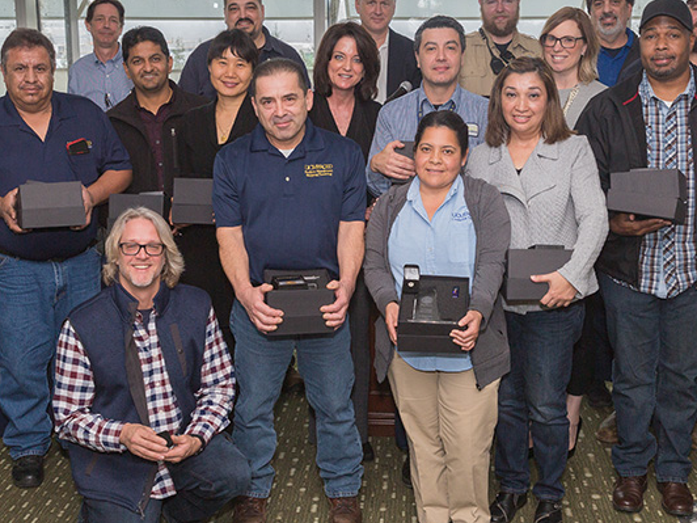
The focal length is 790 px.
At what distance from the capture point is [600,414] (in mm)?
3733

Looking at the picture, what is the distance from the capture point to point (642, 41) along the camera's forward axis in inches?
104

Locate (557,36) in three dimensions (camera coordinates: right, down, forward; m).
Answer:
(0.83, -0.89, 3.11)

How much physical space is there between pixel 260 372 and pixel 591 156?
1.32 m

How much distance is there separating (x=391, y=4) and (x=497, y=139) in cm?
171

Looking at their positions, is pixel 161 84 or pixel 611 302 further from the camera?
pixel 161 84

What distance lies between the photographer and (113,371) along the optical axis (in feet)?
8.02

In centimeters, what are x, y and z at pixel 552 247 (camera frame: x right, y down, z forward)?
(64, -5, 246)

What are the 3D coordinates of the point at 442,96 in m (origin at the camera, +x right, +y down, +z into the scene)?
(0.34, -0.61, 2.89)

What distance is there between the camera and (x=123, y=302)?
2.48m

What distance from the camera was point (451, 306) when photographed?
2325mm

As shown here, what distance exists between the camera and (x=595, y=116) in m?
2.72

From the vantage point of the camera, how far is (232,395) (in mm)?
2626

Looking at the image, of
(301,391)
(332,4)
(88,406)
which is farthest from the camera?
(332,4)

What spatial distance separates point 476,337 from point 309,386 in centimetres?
70

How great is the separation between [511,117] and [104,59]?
2.79 metres

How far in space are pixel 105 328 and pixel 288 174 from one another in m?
0.75

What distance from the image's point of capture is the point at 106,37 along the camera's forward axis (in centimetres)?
443

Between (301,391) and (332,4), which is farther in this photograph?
(332,4)

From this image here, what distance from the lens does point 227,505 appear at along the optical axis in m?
2.99

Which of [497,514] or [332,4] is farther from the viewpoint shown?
[332,4]

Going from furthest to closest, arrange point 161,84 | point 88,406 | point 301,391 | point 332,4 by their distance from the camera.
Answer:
point 332,4, point 301,391, point 161,84, point 88,406

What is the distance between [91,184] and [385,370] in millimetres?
1469
